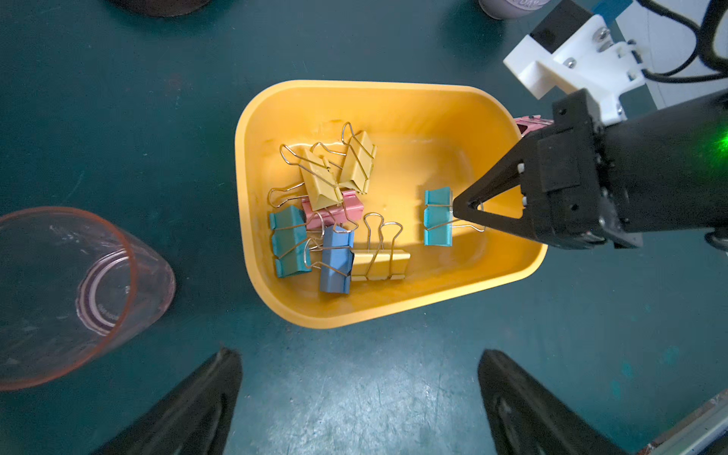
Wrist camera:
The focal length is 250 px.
1. Guess how far pixel (375,226) is from the lens.
The estimated depth of pixel (375,226) from the camera is 24 cm.
2. Of the two, pixel (331,317) and pixel (364,224), which one is farther back?
Of pixel (331,317) and pixel (364,224), the one sitting further away is pixel (364,224).
3. dist pixel (608,107) to pixel (331,317)?
Between pixel (608,107) and pixel (331,317), the distance is 20 cm.
4. What depth does the camera see pixel (452,319) at?
Measured from the camera, pixel (452,319) is 25 cm away.
5. What's the z-distance of pixel (608,107) from the camera?
Along the camera's viewing axis, pixel (608,107) is 15 cm out.
6. Tell me if pixel (453,413) is beyond 53 cm from the camera. (yes/no)
no
